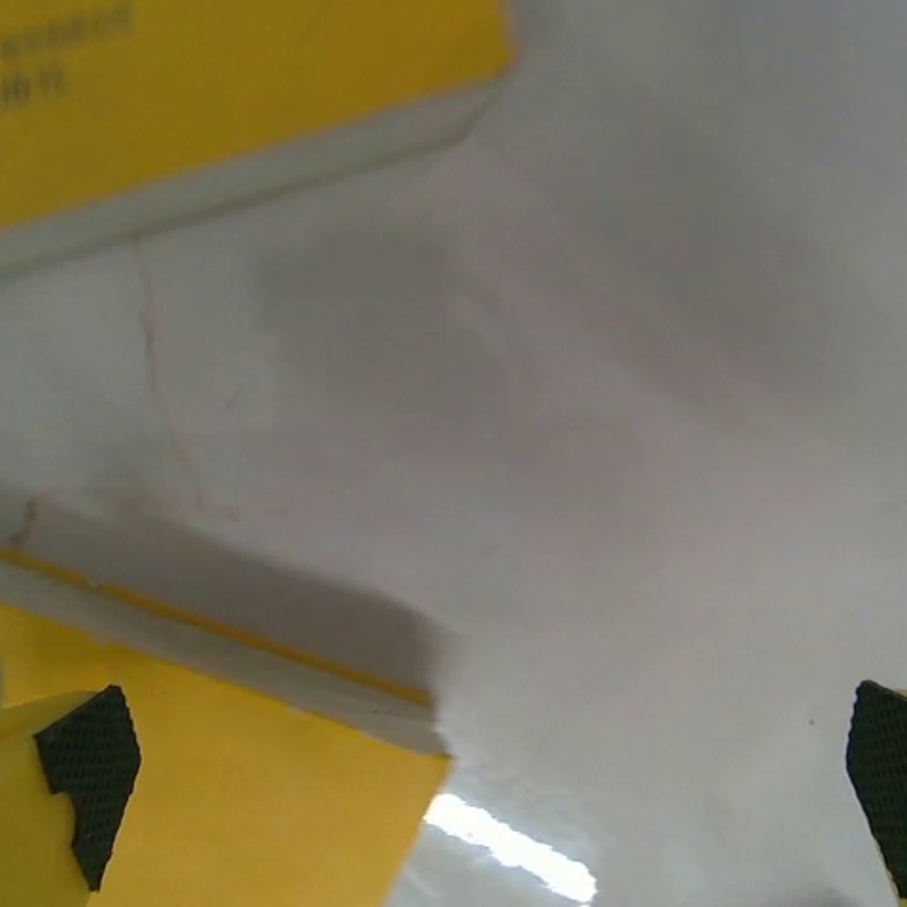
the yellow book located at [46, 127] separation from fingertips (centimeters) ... 9
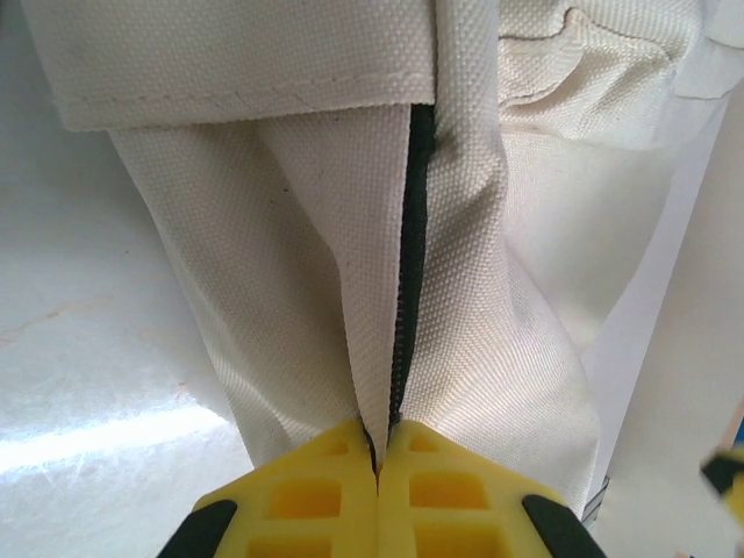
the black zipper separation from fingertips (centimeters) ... 7
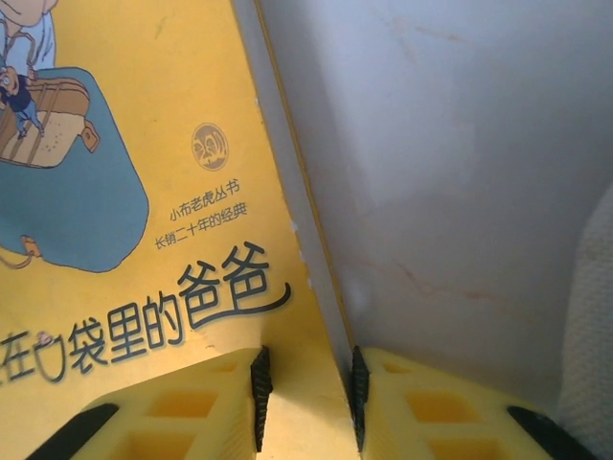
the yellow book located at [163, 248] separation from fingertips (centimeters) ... 5
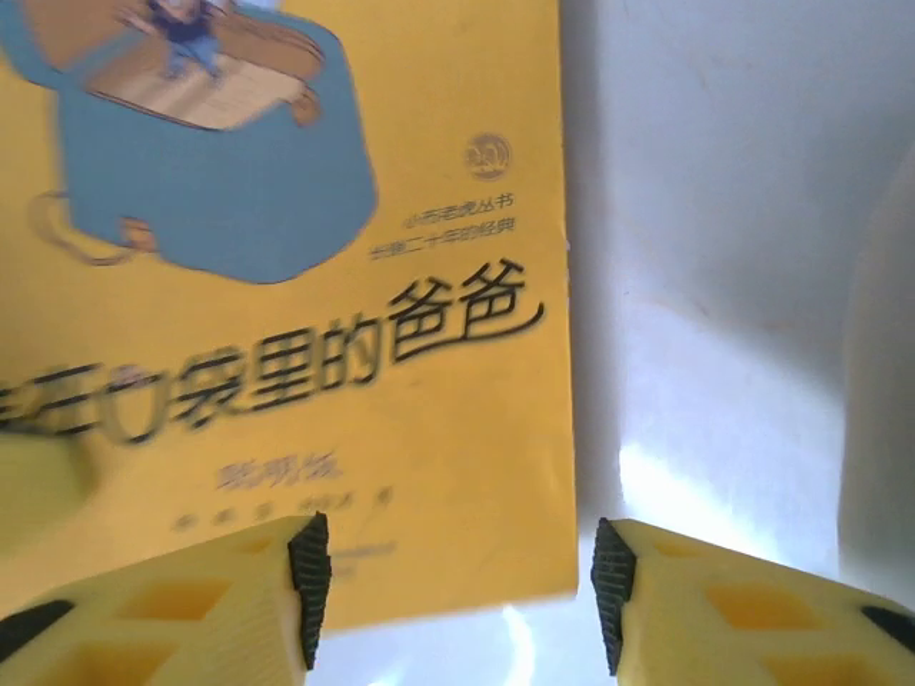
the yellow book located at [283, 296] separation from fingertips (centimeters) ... 7
